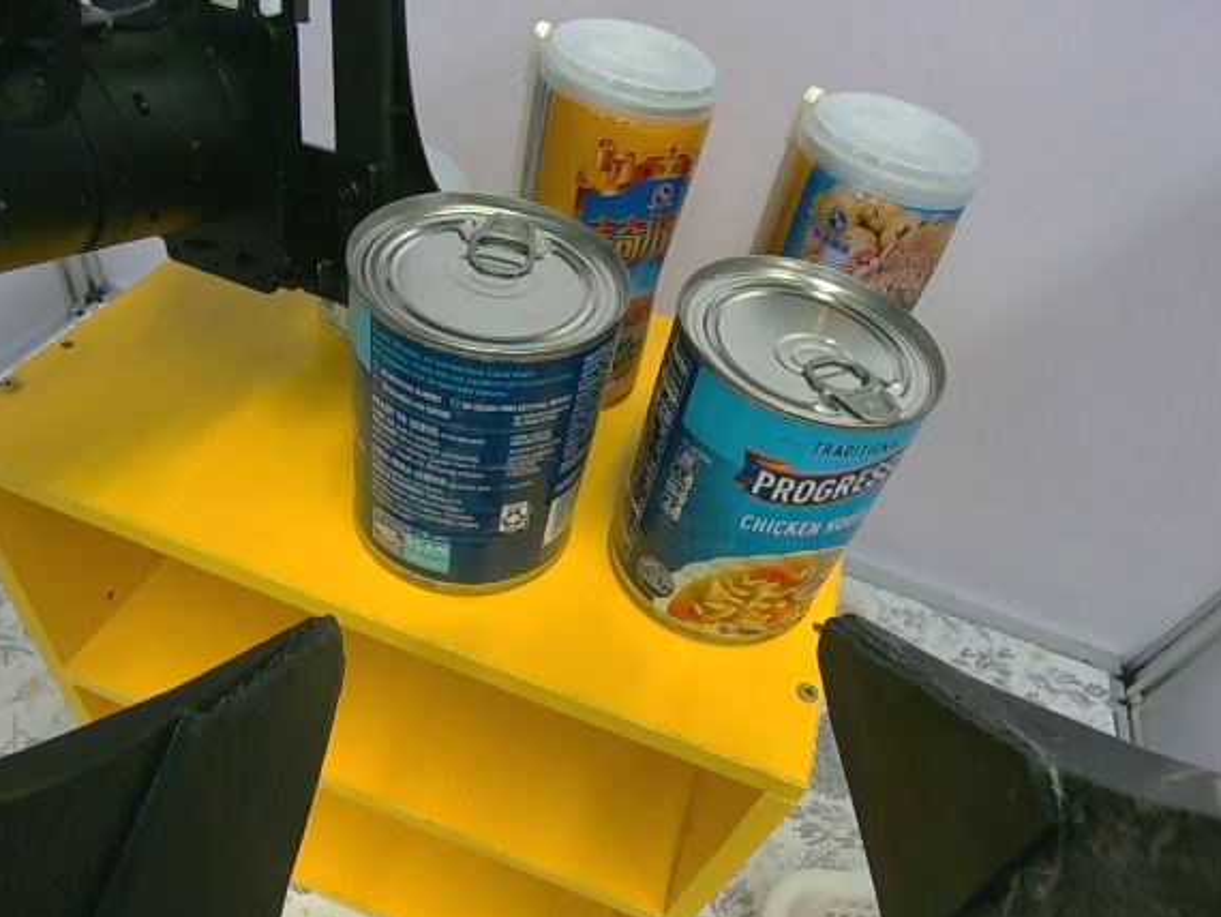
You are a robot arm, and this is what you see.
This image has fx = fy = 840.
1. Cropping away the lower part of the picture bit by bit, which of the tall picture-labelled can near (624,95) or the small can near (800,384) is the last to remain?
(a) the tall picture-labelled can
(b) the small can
(a)
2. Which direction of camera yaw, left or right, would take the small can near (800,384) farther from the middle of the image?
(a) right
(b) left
(b)
